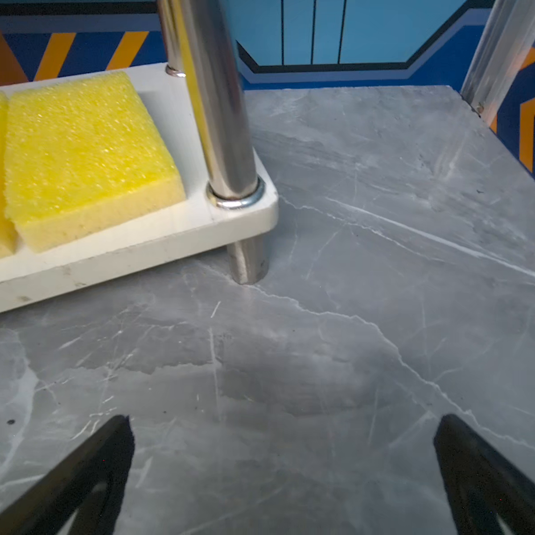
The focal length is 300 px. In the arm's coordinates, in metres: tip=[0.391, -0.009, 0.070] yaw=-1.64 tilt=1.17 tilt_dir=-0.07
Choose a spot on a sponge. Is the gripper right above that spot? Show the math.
Sponge: at (91, 173)
Spot straight below the gripper: (285, 464)
Error right in the image ~ -0.086 m
Error up in the image ~ 0.092 m
Image right, in the arm's axes = (cos(yaw), sin(yaw)) = (cos(-1.64), sin(-1.64)) = (-0.069, -0.998)
Image up, in the arm's axes = (-sin(yaw), cos(yaw)) = (0.998, -0.069)
Move = error right * image right + error up * image up = -0.086 * (-0.069, -0.998) + 0.092 * (0.998, -0.069) = (0.098, 0.079) m
Target = tip + move = (0.391, -0.009) + (0.098, 0.079) = (0.489, 0.070) m
Length of the move = sqrt(0.098**2 + 0.079**2) = 0.126 m
Lined up (within 0.02 m)? 0.126 >= 0.02, so no
